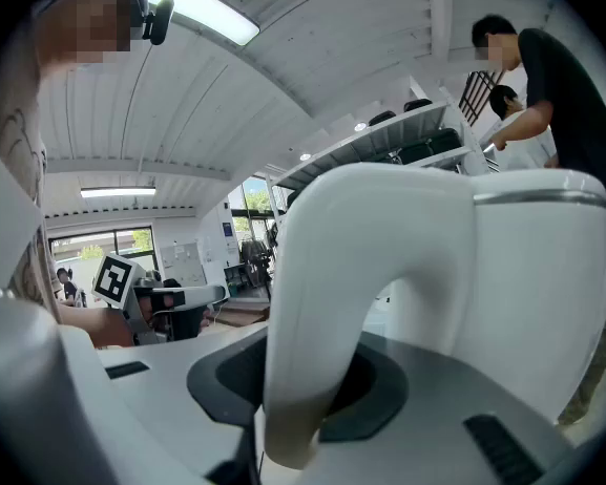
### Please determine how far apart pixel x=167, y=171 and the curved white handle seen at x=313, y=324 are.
3.10 meters

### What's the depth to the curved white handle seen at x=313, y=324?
0.06 meters

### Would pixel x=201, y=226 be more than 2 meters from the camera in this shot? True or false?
true

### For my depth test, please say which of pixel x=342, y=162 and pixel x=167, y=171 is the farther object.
pixel x=167, y=171

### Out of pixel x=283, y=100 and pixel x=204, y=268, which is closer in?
pixel x=283, y=100

